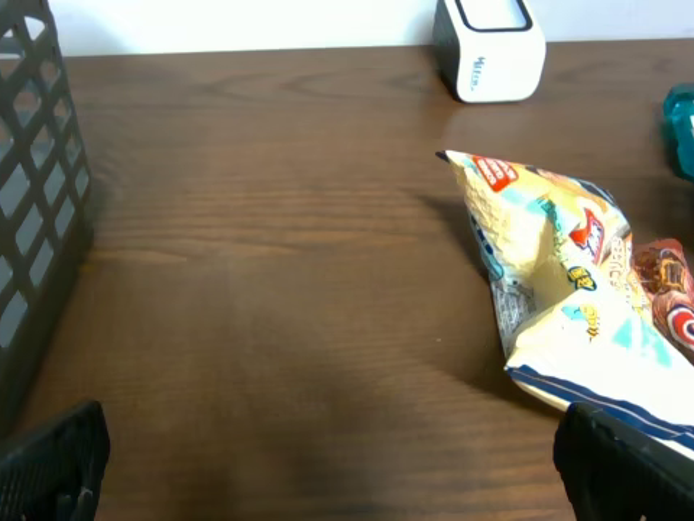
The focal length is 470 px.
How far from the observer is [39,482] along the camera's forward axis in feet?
0.25

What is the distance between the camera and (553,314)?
0.19 meters

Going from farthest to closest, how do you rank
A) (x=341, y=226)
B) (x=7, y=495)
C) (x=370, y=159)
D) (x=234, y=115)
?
(x=234, y=115), (x=370, y=159), (x=341, y=226), (x=7, y=495)

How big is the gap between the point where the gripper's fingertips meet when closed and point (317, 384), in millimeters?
158

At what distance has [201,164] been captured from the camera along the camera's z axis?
1.256 feet

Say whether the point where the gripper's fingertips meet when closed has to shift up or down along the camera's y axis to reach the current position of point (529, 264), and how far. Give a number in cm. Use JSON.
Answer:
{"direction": "up", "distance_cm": 3.2}

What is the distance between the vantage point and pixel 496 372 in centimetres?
26.1

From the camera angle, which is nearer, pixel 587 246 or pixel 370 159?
pixel 587 246

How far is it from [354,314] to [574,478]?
0.20 metres

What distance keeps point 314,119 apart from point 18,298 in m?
0.30

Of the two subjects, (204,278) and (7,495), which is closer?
(7,495)

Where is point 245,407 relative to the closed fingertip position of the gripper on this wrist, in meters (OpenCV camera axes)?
(-0.047, 0.041, 0.142)

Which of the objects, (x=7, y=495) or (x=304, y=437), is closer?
(x=7, y=495)

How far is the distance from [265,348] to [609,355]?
0.17 meters

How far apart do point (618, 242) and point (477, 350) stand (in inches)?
4.17

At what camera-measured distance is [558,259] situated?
237mm

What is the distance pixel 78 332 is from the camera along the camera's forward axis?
26.2 centimetres

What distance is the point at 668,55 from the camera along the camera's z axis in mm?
596

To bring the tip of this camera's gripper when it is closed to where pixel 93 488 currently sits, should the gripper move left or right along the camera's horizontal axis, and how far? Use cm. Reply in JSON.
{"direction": "left", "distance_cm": 4.7}

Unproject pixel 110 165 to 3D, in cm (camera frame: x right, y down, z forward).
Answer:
(-19.4, -7.8, 37.6)

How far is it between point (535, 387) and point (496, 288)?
4.36 inches

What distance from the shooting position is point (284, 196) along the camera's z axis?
1.178 feet

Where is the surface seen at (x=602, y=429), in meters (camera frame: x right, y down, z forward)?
(0.044, 0.029, 0.083)

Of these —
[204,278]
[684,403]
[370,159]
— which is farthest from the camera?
[370,159]

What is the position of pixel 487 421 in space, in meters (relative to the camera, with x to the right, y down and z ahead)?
(0.071, 0.082, 0.240)

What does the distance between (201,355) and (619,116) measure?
461 mm

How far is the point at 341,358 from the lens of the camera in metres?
0.26
